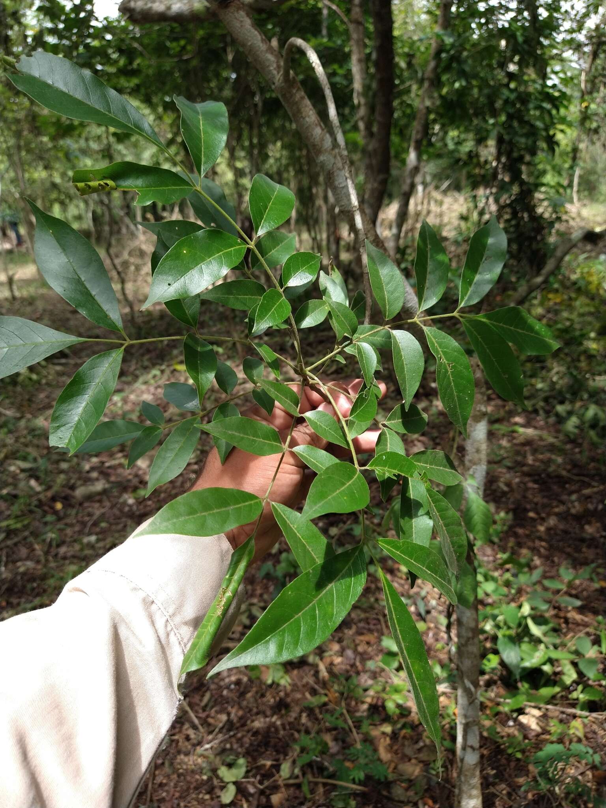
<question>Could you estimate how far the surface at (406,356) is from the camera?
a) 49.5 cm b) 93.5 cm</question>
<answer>a)</answer>
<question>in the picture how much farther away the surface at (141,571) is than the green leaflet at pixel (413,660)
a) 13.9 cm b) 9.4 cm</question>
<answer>a)</answer>
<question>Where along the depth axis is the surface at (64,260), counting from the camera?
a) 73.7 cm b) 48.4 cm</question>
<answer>b)</answer>
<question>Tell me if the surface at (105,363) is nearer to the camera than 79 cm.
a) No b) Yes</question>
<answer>b)</answer>
